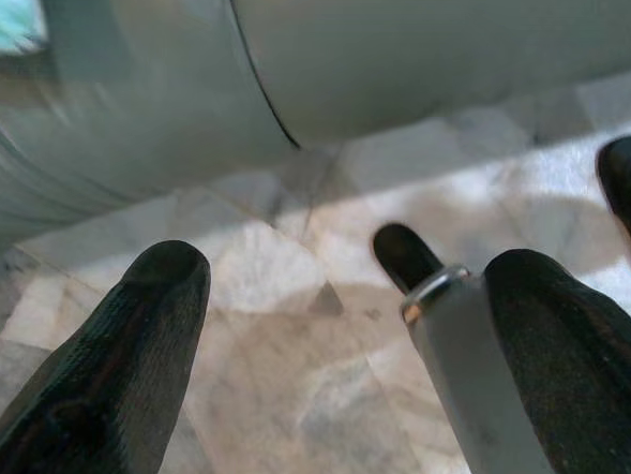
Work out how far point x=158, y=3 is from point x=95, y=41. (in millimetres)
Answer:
35 mm
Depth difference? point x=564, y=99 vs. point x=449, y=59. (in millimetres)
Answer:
357 mm
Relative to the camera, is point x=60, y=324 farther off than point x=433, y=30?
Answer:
yes
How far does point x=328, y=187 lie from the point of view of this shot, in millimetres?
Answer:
633 mm
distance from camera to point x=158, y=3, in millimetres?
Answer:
198 mm
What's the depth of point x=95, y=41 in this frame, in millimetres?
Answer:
204 mm
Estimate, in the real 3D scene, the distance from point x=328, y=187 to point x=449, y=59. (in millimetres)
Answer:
424 mm
